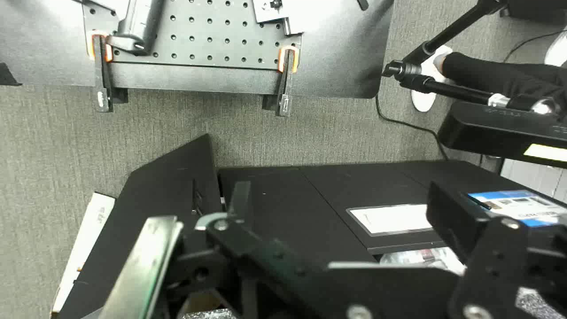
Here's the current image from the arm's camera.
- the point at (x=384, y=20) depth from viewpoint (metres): 0.55
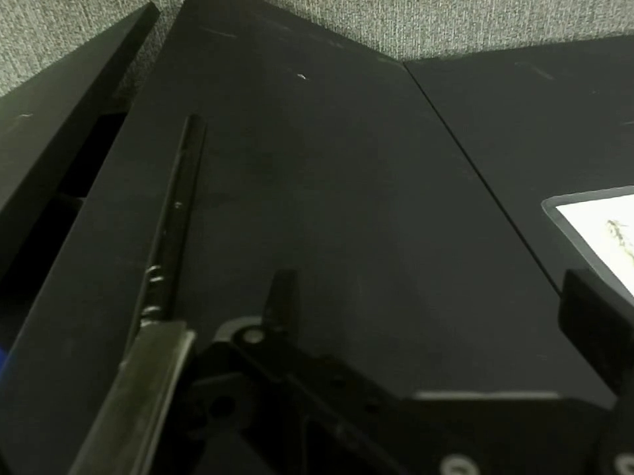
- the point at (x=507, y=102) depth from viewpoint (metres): 0.57
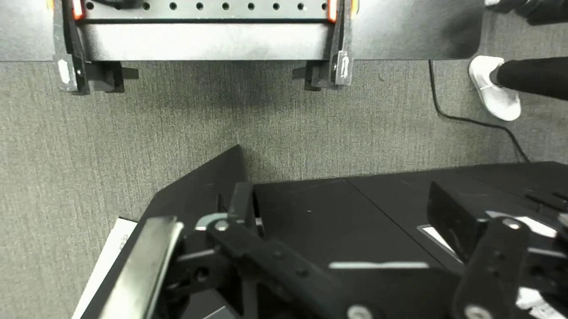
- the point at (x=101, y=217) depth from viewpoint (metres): 1.14
